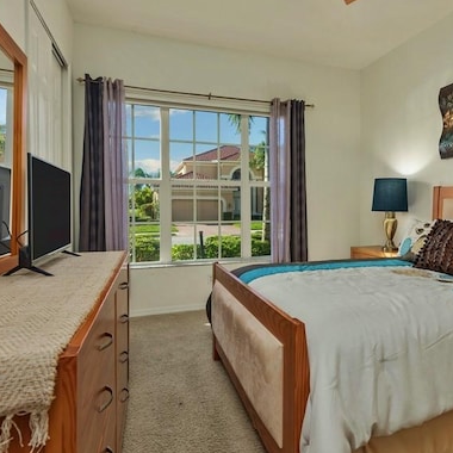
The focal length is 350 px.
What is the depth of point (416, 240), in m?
2.83
